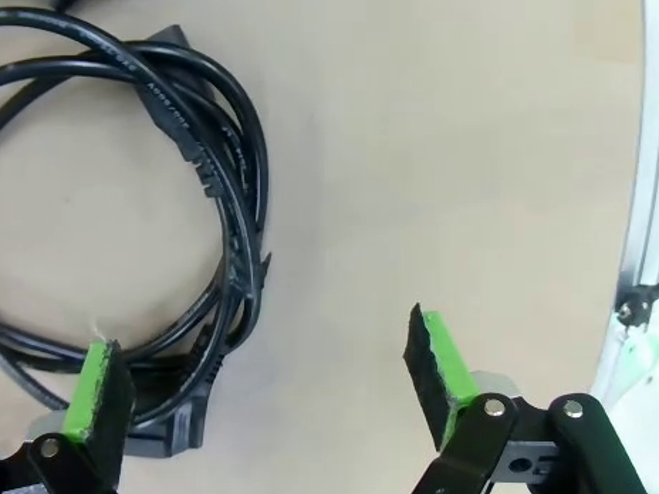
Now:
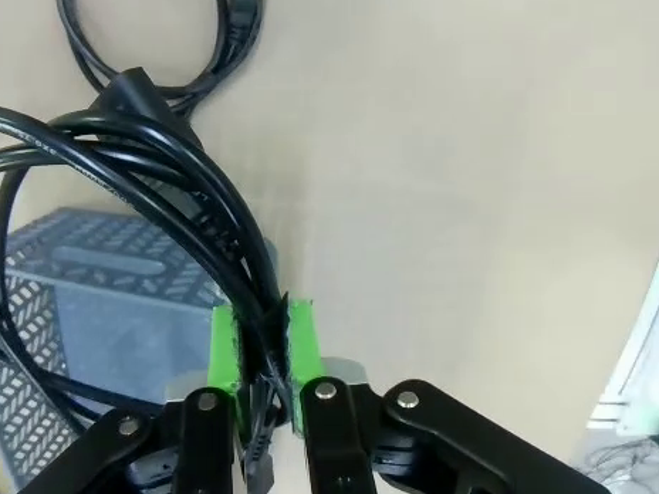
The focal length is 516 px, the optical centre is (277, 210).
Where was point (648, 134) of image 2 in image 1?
[556, 253]
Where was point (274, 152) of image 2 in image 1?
[3, 403]
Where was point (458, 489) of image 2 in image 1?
on the gripper
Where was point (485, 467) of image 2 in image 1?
on the gripper
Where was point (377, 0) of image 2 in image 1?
[55, 174]
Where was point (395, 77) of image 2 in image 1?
[118, 286]
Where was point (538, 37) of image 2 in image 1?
[344, 164]
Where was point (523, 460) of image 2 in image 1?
on the gripper
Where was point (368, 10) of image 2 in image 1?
[46, 194]
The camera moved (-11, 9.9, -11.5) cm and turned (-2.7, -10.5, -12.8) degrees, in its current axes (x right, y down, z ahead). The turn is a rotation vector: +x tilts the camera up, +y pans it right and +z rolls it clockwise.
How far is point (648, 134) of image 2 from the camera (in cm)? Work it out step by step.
Same point in image 1: (556, 253)
Lens distortion: too large to triangulate
Depth by eye ≈ 30.5 cm
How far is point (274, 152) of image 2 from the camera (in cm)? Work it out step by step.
Same point in image 1: (3, 403)
Lens distortion: too large to triangulate
Depth by eye ≈ 36.3 cm
